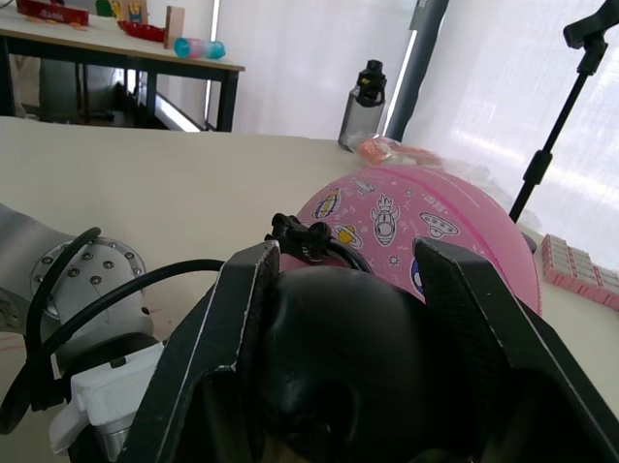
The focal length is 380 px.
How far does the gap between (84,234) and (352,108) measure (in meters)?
0.758

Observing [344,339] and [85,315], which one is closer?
[344,339]

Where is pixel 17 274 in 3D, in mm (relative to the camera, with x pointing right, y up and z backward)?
(-167, -25, -211)

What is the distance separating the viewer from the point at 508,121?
853 mm

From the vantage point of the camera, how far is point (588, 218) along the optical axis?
0.735 metres

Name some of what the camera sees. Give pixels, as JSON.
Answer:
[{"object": "black T-handle", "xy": [359, 367]}]

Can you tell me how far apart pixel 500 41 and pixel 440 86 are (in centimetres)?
17.5

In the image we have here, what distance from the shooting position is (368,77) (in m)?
0.859

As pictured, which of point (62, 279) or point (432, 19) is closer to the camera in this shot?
point (62, 279)

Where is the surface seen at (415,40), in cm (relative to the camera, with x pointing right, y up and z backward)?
(29.2, 52.6, -101.4)

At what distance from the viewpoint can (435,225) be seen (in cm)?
19.6

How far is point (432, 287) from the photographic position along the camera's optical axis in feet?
0.277

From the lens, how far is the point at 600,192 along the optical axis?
71.7cm

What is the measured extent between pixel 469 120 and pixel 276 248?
38.60 inches

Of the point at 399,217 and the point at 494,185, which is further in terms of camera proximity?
the point at 494,185

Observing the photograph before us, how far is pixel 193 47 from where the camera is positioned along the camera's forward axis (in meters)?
1.424

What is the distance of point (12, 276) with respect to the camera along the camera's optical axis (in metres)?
0.209

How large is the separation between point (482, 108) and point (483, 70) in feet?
0.305
